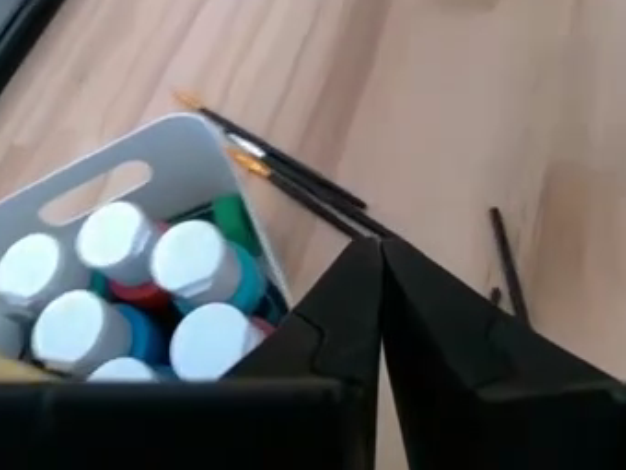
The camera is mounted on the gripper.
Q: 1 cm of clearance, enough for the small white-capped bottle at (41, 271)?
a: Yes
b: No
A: b
